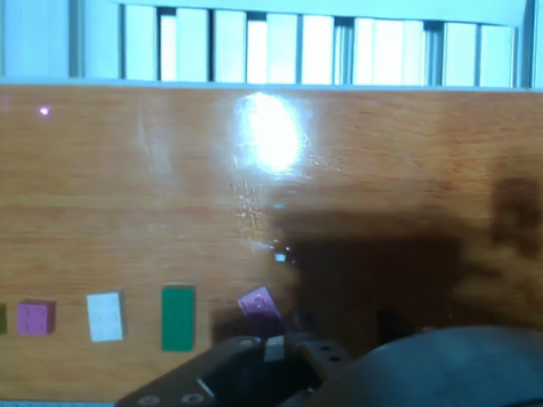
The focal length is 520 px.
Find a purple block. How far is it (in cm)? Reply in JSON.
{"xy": [36, 311], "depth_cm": 26.8}
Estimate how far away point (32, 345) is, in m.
0.278
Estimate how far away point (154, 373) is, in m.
0.275
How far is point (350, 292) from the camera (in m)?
0.268
